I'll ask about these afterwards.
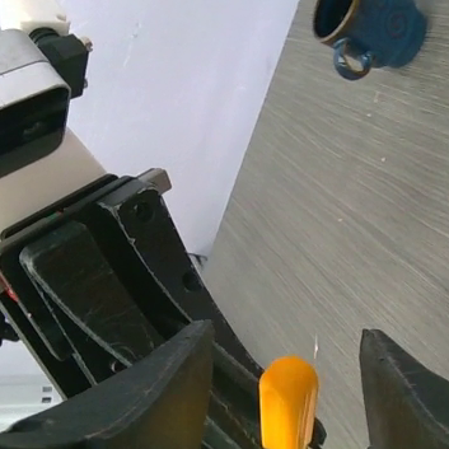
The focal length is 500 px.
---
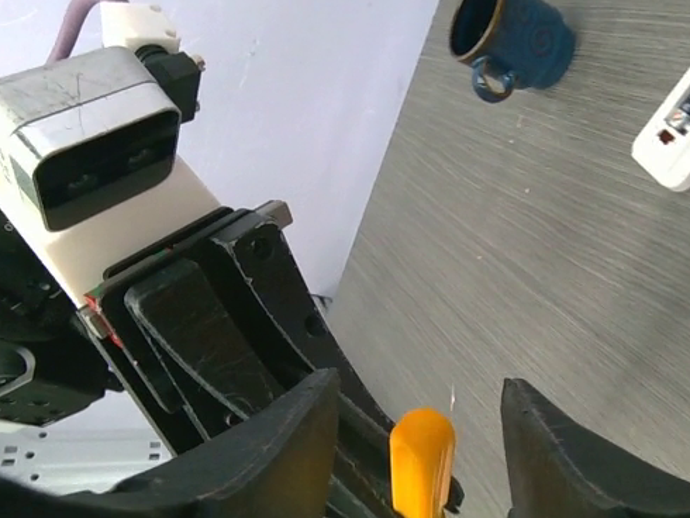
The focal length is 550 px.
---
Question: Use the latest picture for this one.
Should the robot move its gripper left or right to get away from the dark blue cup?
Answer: left

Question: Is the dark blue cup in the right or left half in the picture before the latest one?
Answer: right

